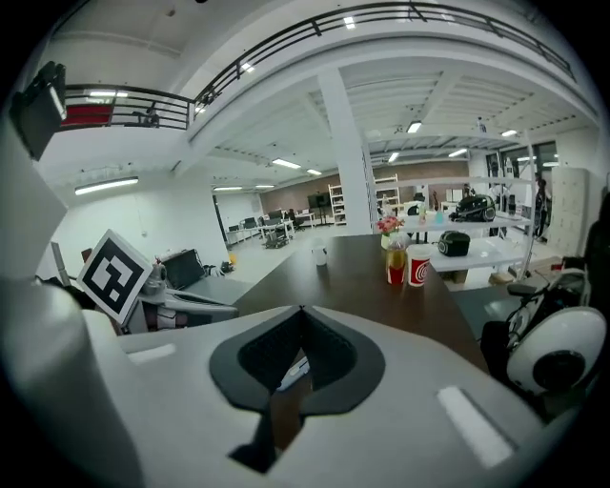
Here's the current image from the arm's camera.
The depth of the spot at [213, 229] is 3.455 meters.
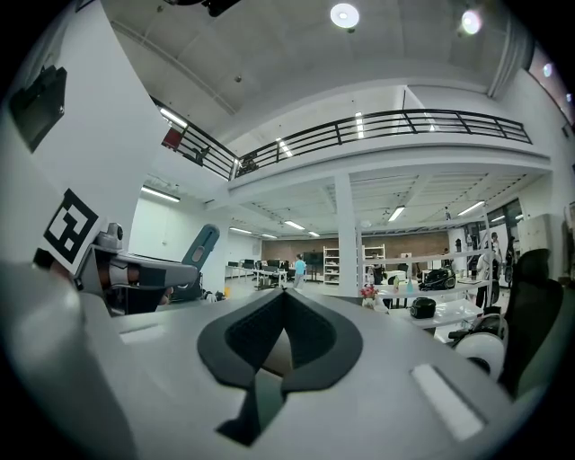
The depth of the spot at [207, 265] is 3.411 meters.
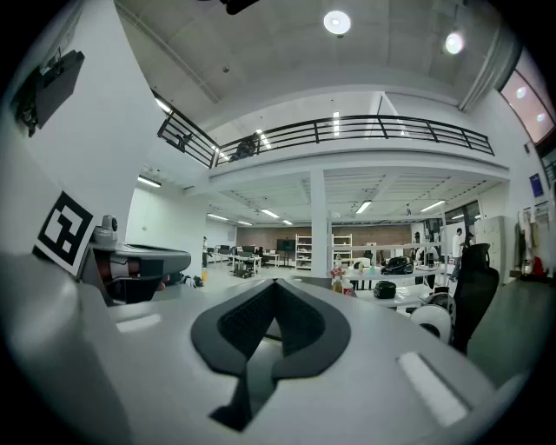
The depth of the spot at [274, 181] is 2.325 meters.
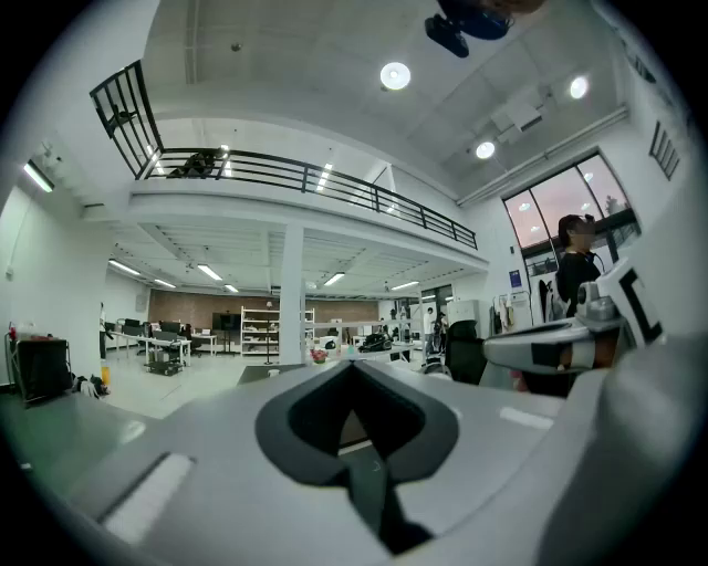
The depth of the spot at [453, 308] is 4.735 meters.
